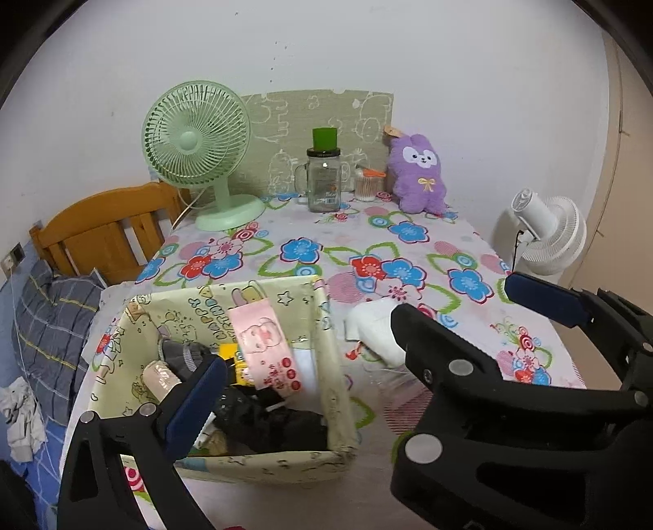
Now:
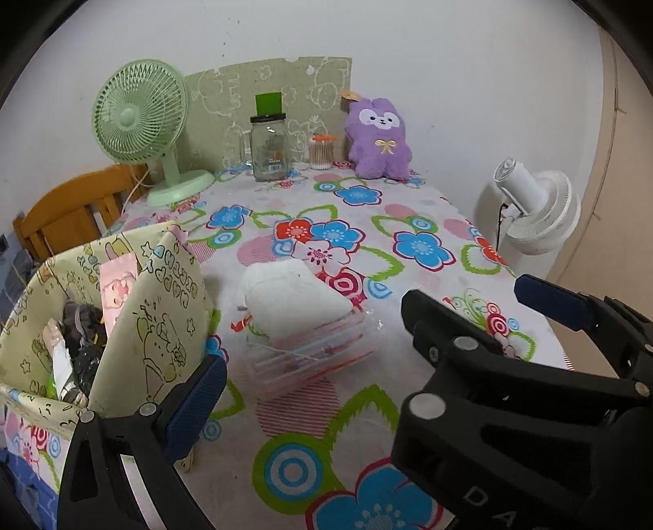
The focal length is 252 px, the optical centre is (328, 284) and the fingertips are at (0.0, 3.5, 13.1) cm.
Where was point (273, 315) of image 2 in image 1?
[393, 346]
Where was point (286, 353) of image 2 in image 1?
[406, 374]
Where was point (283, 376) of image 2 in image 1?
[407, 390]
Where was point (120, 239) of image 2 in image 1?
[253, 286]
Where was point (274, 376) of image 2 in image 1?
[400, 391]
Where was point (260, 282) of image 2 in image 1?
[377, 320]
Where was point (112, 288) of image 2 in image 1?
[252, 333]
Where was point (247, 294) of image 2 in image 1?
[365, 330]
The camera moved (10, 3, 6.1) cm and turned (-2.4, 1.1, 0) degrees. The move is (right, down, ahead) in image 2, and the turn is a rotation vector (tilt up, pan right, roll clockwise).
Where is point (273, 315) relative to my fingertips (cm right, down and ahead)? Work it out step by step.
In image 1: (393, 346)
Lens distortion: small
Corrected for the turn = (393, 346) rotated by (2.4, -1.1, 0) degrees = (387, 335)
Parallax in x = 387 − 273 = 114 px
Pixels from centre = 387 − 328 = 59 px
Depth = (focal length × move right − pixels from centre × move ahead) ÷ parallax = (252 × 10 − 59 × 6.1) ÷ 114 = (2520 − 359.9) ÷ 114 = 2160.1 ÷ 114 = 18.9 cm
Right of the camera = (x − centre x) × depth ÷ focal length = (273 − 328) × 18.9 ÷ 252 = -4.1 cm
Down from the camera = (y − centre y) × depth ÷ focal length = (315 − 284) × 18.9 ÷ 252 = 2.3 cm
From the fingertips = (right, down, depth) − fingertips = (-4.1, 2.3, 18.9) − (0.0, 3.5, 13.1) = (-4.1, -1.2, 5.8) cm
Would closing now pinch that exact spot? no
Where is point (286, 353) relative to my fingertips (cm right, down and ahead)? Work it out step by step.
In image 1: (406, 374)
Lens distortion: too large to triangulate
Estimated depth ≈ 17.1 cm
Right of the camera ≈ -3.0 cm
Down from the camera ≈ 4.9 cm
From the fingertips = (right, down, depth) − fingertips = (-3.0, 4.9, 17.1) − (0.0, 3.5, 13.1) = (-3.0, 1.4, 4.0) cm
Would closing now pinch that exact spot? no
